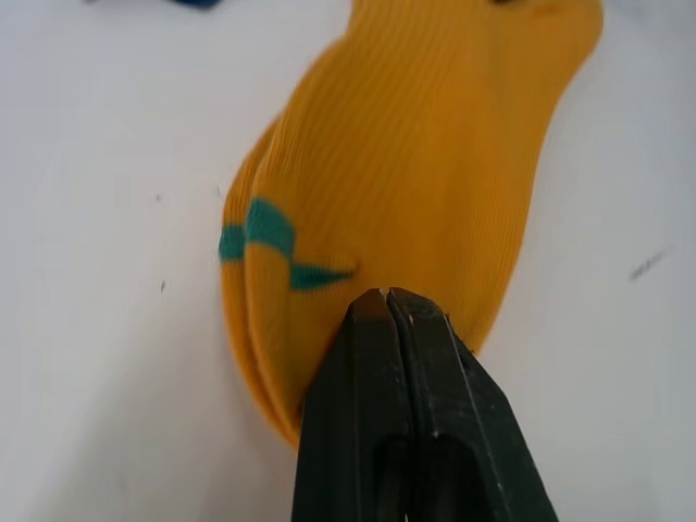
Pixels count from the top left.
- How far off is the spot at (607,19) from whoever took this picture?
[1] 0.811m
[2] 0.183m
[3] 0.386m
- 2
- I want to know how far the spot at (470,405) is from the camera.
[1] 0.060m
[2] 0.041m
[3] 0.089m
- 1
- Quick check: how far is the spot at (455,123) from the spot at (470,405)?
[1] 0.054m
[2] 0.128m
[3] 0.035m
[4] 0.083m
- 4
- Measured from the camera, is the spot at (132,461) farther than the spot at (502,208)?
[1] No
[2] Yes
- 1
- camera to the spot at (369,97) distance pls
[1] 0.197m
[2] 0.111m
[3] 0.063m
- 2
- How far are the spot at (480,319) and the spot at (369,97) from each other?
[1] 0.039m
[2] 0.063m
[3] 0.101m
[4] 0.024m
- 2
